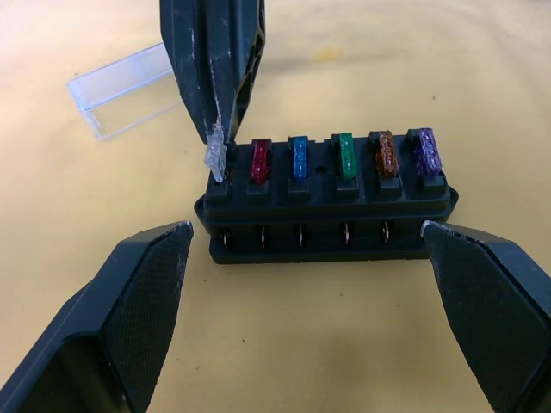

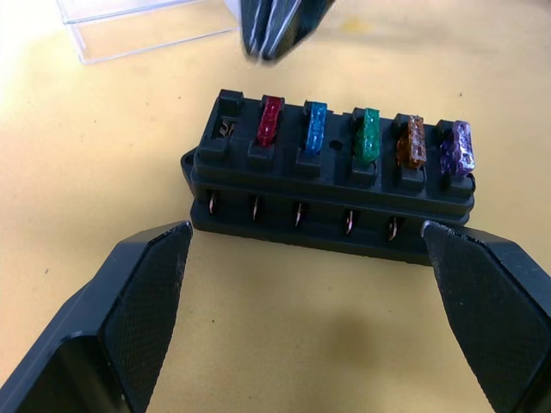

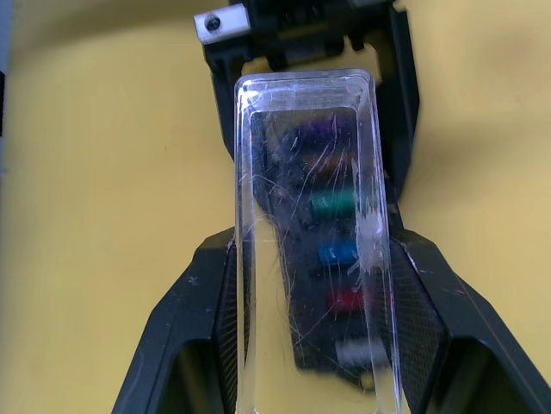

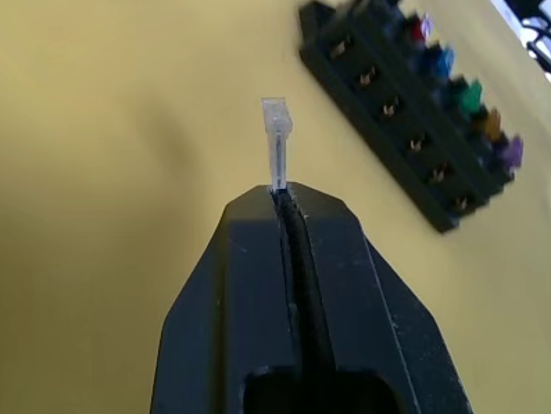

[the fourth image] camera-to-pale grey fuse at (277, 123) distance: 0.11 m
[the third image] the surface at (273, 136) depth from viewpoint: 0.10 m
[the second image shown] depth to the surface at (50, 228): 0.13 m
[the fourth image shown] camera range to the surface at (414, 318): 0.07 m
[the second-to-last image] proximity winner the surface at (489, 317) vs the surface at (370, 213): The surface at (489, 317)
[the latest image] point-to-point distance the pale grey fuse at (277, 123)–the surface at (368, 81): 0.11 m
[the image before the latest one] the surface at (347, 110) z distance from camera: 0.10 m
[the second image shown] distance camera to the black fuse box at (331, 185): 0.11 m
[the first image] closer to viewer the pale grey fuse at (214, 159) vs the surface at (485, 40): The pale grey fuse at (214, 159)
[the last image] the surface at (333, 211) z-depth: 0.08 m
